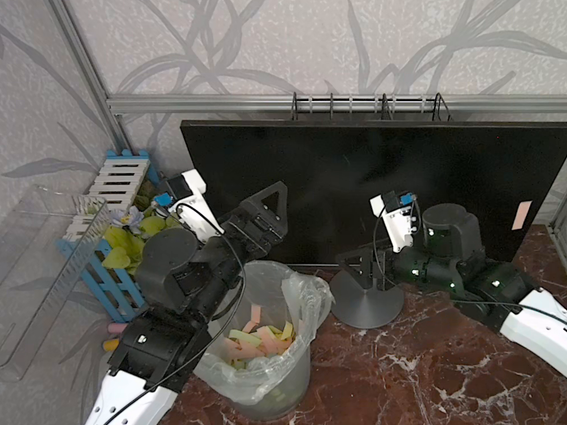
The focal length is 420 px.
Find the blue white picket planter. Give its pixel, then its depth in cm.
(117, 184), 93.8 cm
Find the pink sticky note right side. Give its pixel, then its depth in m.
(518, 223), 0.791 m
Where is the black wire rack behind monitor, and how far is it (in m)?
(390, 106), 0.945 m
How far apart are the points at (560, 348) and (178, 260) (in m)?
0.430
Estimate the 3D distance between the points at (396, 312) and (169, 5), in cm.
82.3
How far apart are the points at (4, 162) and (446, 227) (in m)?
0.738
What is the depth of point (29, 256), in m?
0.756
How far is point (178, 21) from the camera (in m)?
0.847
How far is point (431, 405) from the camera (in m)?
0.894
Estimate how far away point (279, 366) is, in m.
0.657
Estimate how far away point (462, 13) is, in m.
0.843
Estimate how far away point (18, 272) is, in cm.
73.4
